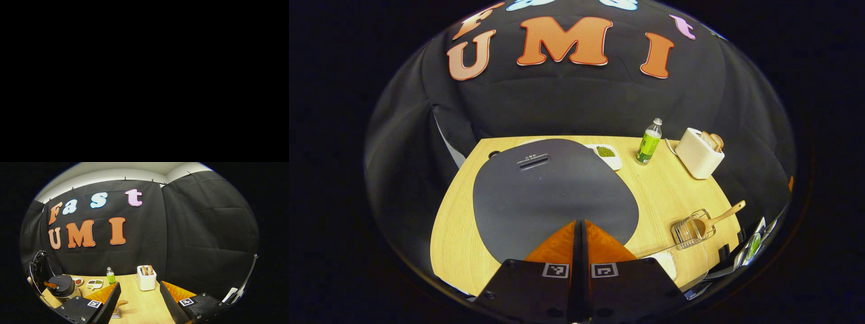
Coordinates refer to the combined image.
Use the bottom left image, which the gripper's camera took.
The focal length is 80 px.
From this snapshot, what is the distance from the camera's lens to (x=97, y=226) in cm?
69.6

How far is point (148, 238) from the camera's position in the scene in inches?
34.42

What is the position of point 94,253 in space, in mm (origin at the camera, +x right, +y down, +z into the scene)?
(-512, 123, 714)

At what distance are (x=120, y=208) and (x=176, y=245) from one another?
0.739 meters

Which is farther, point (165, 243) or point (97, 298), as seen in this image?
point (165, 243)

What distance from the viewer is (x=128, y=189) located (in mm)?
749

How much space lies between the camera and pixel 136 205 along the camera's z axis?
2.628 feet

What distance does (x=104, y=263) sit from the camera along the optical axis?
0.754m

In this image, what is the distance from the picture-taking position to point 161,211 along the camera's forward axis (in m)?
0.892

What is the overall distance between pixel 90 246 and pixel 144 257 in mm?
604

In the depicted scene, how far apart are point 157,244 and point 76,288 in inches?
35.96

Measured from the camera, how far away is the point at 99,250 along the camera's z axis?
0.729 metres

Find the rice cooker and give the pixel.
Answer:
(62,286)

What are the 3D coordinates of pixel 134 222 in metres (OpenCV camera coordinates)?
(-0.104, -0.240, 0.813)

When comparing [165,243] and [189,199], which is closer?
[189,199]

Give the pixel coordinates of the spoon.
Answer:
(121, 303)

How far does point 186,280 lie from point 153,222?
787 mm

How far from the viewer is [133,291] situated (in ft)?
1.669
